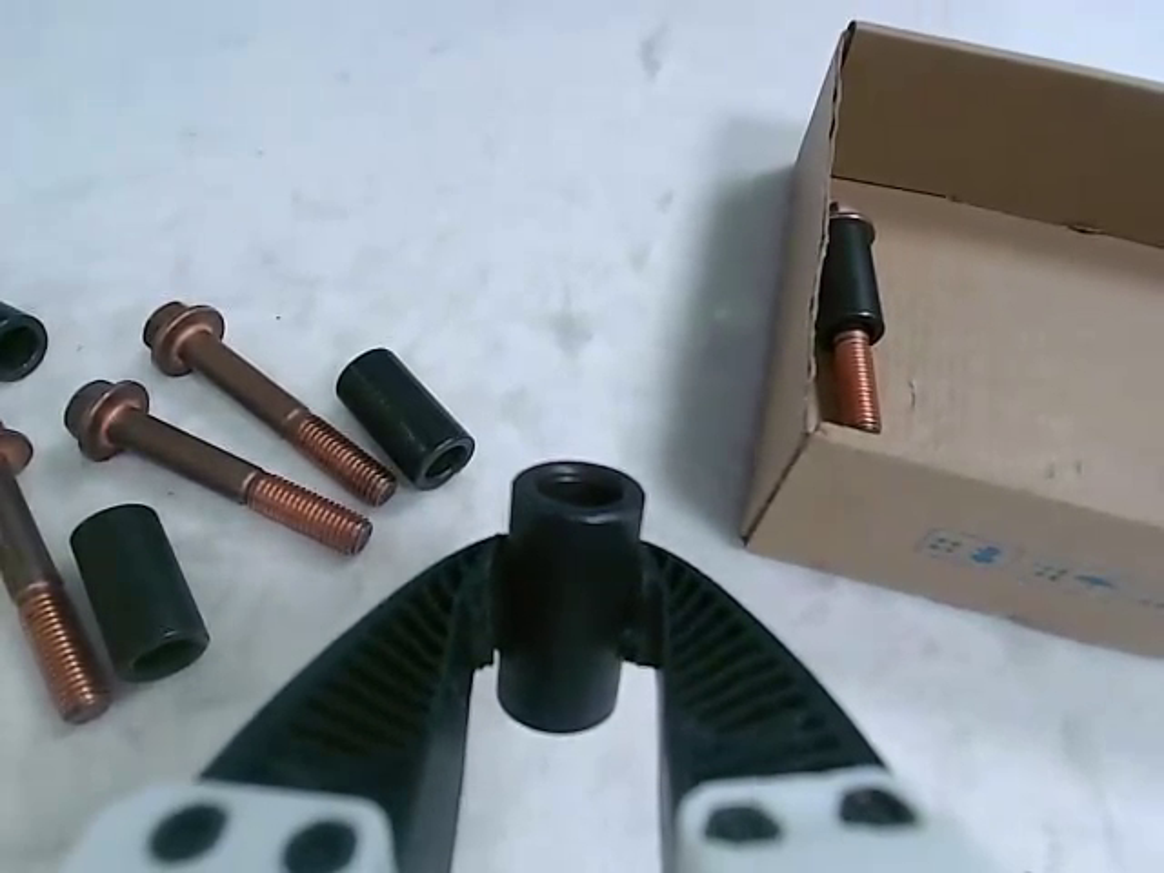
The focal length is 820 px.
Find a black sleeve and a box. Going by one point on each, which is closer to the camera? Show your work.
Black sleeve: pixel (573, 544), depth ≈ 11.1 cm
Box: pixel (802, 364), depth ≈ 15.8 cm
Compare the depths: 11.1 < 15.8
Closer to the camera: black sleeve
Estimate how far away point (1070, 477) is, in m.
0.19
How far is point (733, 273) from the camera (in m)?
0.23
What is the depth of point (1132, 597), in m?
0.15
